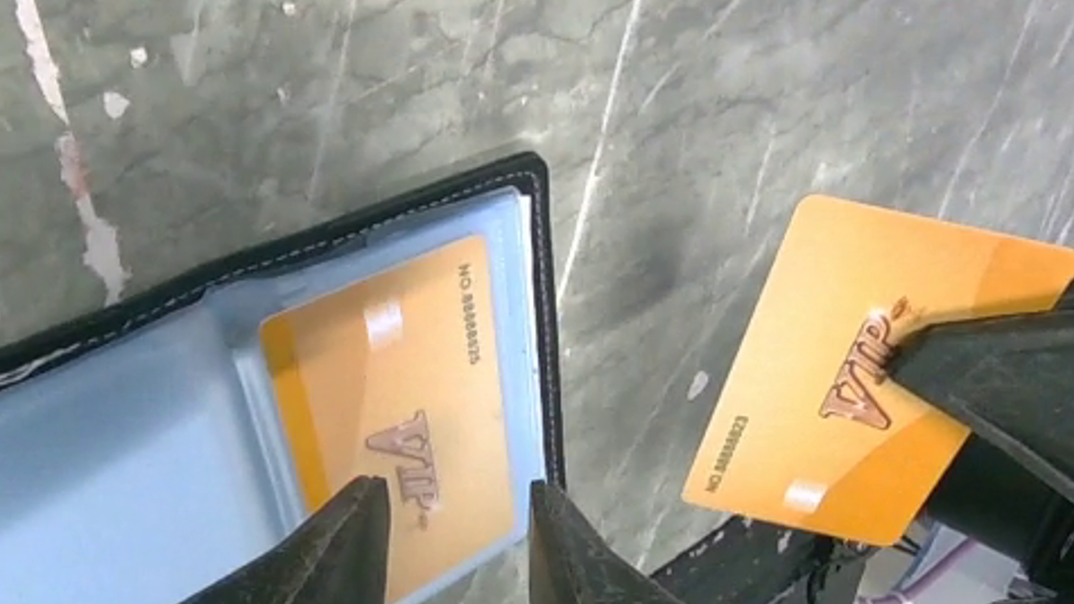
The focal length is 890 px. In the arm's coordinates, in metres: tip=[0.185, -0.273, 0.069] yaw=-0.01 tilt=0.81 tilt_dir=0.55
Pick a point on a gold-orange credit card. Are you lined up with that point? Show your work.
Gold-orange credit card: at (819, 446)
Going straight down, the gripper lands at: (341, 397)
Gap right in the picture: about 0.086 m
Gap up in the picture: about -0.019 m
Picture right, in the arm's axes = (cos(yaw), sin(yaw)) = (cos(-0.01), sin(-0.01)) = (1.000, -0.010)
Picture up, in the arm's axes = (-sin(yaw), cos(yaw)) = (0.010, 1.000)
Move = gap right * picture right + gap up * picture up = 0.086 * (1.000, -0.010) + (-0.019) * (0.010, 1.000) = (0.086, -0.020) m
Target = tip + move = (0.185, -0.273) + (0.086, -0.020) = (0.271, -0.293) m
Length of the move = sqrt(0.086^2 + (-0.020)^2) = 0.088 m
Lined up (within 0.02 m)? 0.088 >= 0.02, so no
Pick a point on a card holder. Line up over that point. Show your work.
Card holder: at (30, 498)
Going straight down, the gripper lands at: (341, 397)
Gap right in the picture: about -0.061 m
Gap up in the picture: about 0.002 m
Picture right, in the arm's axes = (cos(yaw), sin(yaw)) = (cos(-0.01), sin(-0.01)) = (1.000, -0.010)
Picture up, in the arm's axes = (-sin(yaw), cos(yaw)) = (0.010, 1.000)
Move = gap right * picture right + gap up * picture up = -0.061 * (1.000, -0.010) + 0.002 * (0.010, 1.000) = (-0.061, 0.003) m
Target = tip + move = (0.185, -0.273) + (-0.061, 0.003) = (0.124, -0.270) m
Length of the move = sqrt((-0.061)^2 + 0.003^2) = 0.061 m
Lined up before moving (within 0.02 m)? 0.061 >= 0.02, so no
